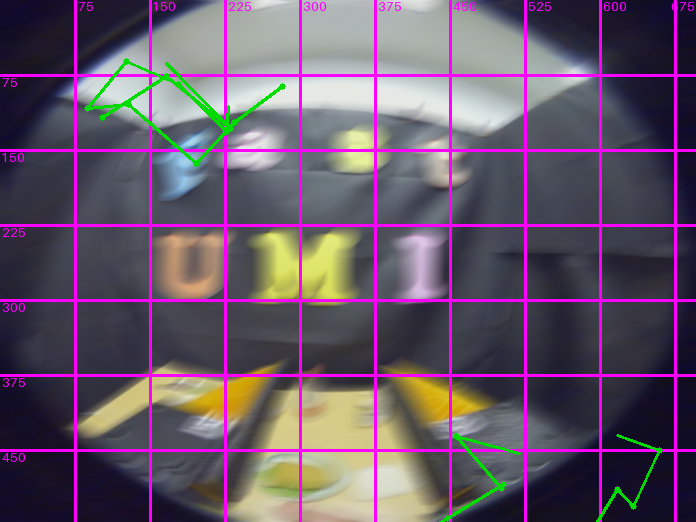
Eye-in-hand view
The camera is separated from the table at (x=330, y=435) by forty-nine centimetres.
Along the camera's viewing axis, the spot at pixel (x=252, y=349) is eighty-three centimetres out.
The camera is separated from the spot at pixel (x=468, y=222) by ninety-one centimetres.
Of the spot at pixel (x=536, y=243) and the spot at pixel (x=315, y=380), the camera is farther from the spot at pixel (x=536, y=243).
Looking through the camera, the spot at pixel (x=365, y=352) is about eighty-nine centimetres away.
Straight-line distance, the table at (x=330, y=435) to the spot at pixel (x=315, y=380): twenty-two centimetres.
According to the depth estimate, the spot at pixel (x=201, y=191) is eighty centimetres from the camera.
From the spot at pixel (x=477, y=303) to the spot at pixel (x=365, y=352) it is fifty-four centimetres.
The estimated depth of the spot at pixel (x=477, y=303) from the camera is ninety centimetres.
